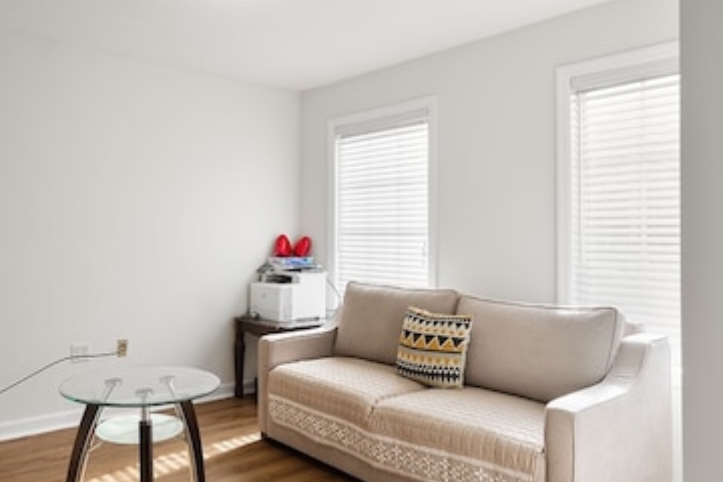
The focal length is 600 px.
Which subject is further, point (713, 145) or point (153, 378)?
point (153, 378)

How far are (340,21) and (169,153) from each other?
1.54 m

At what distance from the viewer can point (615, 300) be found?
3381 millimetres

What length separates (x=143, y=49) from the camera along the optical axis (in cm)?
375

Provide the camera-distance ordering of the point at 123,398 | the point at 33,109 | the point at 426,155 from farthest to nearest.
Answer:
the point at 426,155 → the point at 33,109 → the point at 123,398

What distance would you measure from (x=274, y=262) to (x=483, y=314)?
72.8 inches

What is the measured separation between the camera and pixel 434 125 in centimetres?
411

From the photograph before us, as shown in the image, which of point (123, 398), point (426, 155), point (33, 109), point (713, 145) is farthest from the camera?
point (426, 155)

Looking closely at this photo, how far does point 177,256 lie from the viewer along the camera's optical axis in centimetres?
416

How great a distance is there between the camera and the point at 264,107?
477 cm

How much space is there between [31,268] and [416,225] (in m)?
2.55

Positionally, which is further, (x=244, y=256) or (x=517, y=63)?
(x=244, y=256)

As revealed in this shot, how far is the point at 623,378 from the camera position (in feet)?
9.04

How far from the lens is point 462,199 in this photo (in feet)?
13.0

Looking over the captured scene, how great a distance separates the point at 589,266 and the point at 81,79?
3.22 m

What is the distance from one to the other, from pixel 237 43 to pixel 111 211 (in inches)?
54.2

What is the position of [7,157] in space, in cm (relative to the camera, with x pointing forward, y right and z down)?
(329, -212, -50)

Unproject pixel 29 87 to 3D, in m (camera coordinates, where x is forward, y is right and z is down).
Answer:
(3.39, -2.04, -0.95)

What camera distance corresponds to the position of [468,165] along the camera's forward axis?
12.9 feet

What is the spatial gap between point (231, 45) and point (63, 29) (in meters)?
1.03

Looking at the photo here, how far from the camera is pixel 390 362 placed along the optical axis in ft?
11.8

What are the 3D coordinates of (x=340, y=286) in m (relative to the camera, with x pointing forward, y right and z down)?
(4.81, -0.19, 0.36)

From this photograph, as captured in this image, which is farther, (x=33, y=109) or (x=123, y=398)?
(x=33, y=109)
